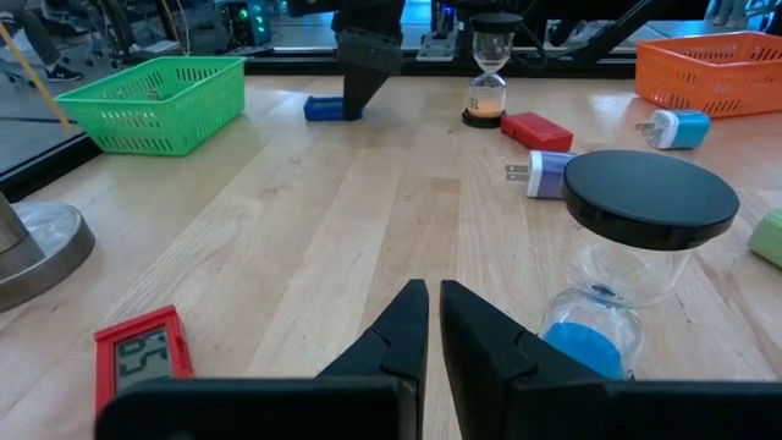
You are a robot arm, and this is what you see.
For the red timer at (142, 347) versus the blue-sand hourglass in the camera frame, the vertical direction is down.
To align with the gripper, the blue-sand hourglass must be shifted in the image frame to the left.
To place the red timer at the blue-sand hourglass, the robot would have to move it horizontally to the right in the image.
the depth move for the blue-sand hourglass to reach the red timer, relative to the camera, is farther
